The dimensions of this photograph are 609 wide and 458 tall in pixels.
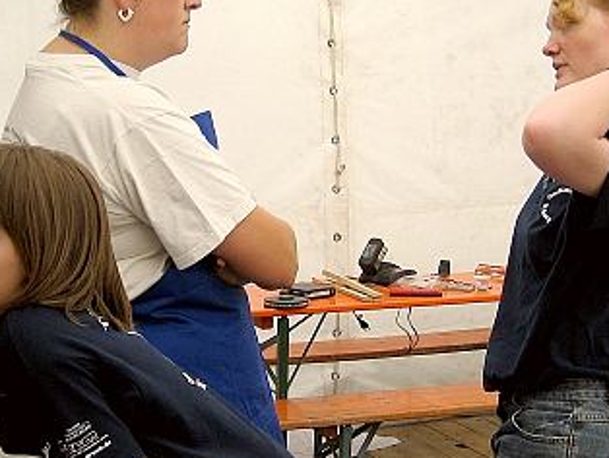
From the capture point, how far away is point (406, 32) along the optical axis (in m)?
5.04

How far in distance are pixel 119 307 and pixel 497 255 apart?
419 centimetres

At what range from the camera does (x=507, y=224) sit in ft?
17.6

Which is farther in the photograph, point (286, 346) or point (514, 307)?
point (286, 346)

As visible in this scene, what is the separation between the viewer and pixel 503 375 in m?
1.82

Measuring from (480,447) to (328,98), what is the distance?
1.52 m

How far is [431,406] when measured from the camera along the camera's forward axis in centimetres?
381

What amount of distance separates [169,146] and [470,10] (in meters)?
3.88

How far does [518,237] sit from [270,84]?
3.03m

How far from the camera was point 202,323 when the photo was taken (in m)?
1.50

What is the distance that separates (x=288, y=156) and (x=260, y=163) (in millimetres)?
119

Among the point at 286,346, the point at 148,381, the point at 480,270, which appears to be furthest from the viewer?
the point at 480,270

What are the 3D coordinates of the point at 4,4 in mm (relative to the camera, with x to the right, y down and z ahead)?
(-1103, -826, 4387)

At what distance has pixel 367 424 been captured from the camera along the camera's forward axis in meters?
3.70

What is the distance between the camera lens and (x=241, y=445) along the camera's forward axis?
1.22m

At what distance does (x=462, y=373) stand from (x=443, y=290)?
1205mm

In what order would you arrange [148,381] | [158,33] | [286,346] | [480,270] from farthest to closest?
[480,270]
[286,346]
[158,33]
[148,381]

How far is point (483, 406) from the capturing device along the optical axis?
12.7 feet

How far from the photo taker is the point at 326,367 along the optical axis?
4.97 m

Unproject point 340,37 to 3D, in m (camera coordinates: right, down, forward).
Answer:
(0.14, -0.77, 4.92)

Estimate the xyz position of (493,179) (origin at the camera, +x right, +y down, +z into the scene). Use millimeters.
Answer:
(816, -214, 5296)

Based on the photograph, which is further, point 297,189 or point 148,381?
point 297,189

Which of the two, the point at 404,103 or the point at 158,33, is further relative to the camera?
the point at 404,103
